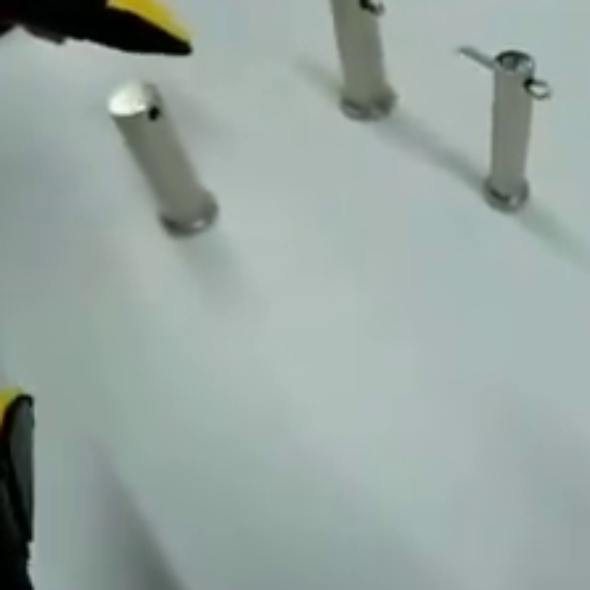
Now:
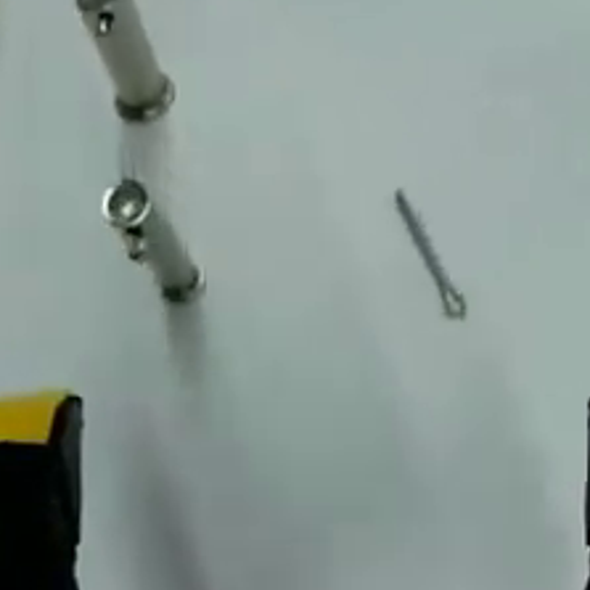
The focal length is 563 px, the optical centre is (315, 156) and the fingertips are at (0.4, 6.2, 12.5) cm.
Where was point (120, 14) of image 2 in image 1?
[369, 2]
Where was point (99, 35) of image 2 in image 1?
[358, 20]
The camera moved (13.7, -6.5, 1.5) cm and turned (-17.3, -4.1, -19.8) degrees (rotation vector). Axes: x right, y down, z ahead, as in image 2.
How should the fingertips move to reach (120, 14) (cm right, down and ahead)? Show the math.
In image 1: (369, 2)
Lens distortion: large, but it mostly cancels out here
With the camera's turn undone = (369, 2) rotated by (17.3, 4.1, 19.8) degrees = (509, -163)
Parallax in x = 509 - 120 = 389 px
Pixels from centre = 509 - 315 = 194 px
Depth = (focal length * move right - pixels from centre * move ahead) / parallax = (563 * 13.7 - 194 * 1.5) / 389 = (7713.1 - 291) / 389 = 7422.1 / 389 = 19.1 cm
Right of the camera: about -7.1 cm
Down from the camera: about -5.2 cm
Offset = (right, down, depth) - fingertips = (-7.1, -5.2, 19.1) - (0.4, 6.2, 12.5) = (-7.5, -11.4, 6.6) cm
Between the fingers? no
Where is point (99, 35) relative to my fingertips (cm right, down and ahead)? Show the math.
In image 1: (358, 20)
Lens distortion: large, but it mostly cancels out here
With the camera's turn undone = (358, 20) rotated by (17.3, 4.1, 19.8) degrees = (488, -145)
Parallax in x = 488 - 99 = 389 px
Pixels from centre = 488 - 315 = 173 px
Depth = (focal length * move right - pixels from centre * move ahead) / parallax = (563 * 13.7 - 173 * 1.5) / 389 = (7713.1 - 259.5) / 389 = 7453.6 / 389 = 19.2 cm
Right of the camera: about -7.9 cm
Down from the camera: about -4.4 cm
Offset = (right, down, depth) - fingertips = (-7.9, -4.4, 19.2) - (0.4, 6.2, 12.5) = (-8.3, -10.6, 6.7) cm
Between the fingers? no
